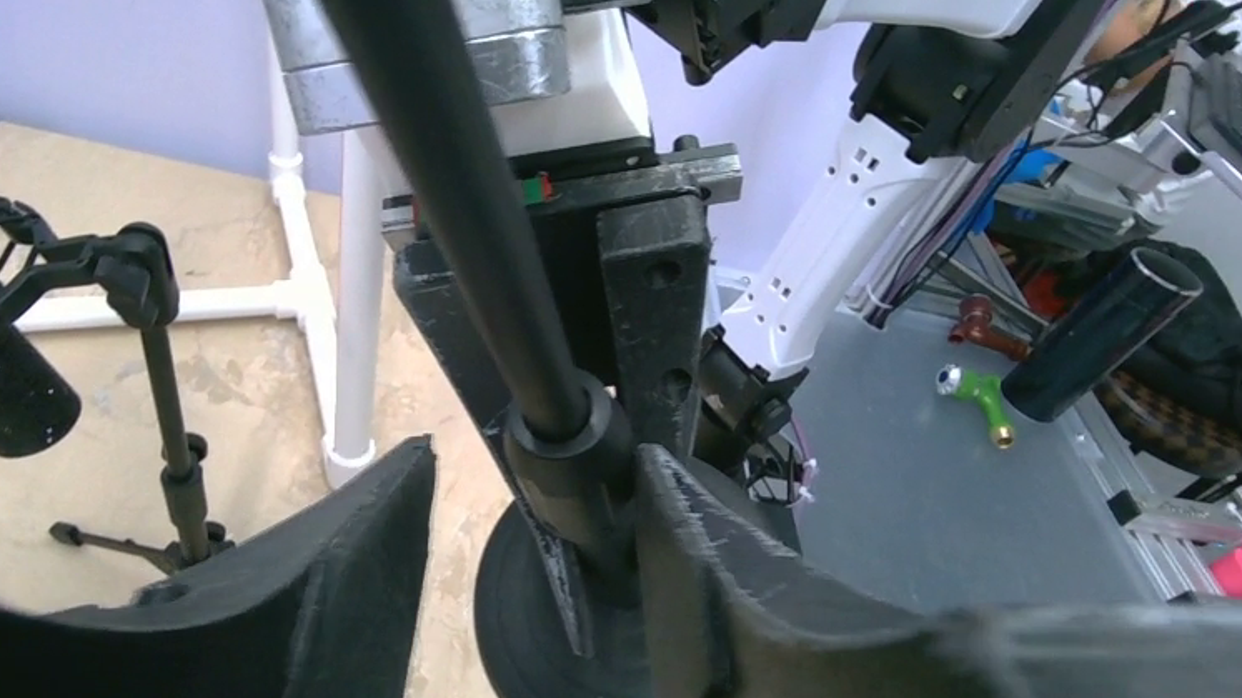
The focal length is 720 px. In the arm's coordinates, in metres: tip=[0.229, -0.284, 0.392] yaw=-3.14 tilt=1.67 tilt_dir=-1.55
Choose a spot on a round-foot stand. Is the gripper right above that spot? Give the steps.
Round-foot stand: pixel (568, 692)
Going straight down, the gripper lands: below the image
Gap right in the image ≈ 0.030 m
Gap up in the image ≈ -0.006 m, ignoring height (the point only appears above the landing spot because of the viewpoint)
Image right, in the arm's axes = (cos(yaw), sin(yaw)) = (cos(-3.14), sin(-3.14)) = (-1.000, -0.002)
Image up, in the arm's axes = (-sin(yaw), cos(yaw)) = (0.002, -1.000)
Move = gap right × image right + gap up × image up = 0.030 × (-1.000, -0.002) + (-0.006) × (0.002, -1.000) = (-0.030, 0.006) m
New position = tip + move = (0.229, -0.284) + (-0.030, 0.006) = (0.199, -0.278) m
Length of the move = √((-0.030)² + 0.006²) = 0.031 m
Lined up (within 0.02 m)? 0.031 ≥ 0.02, so no
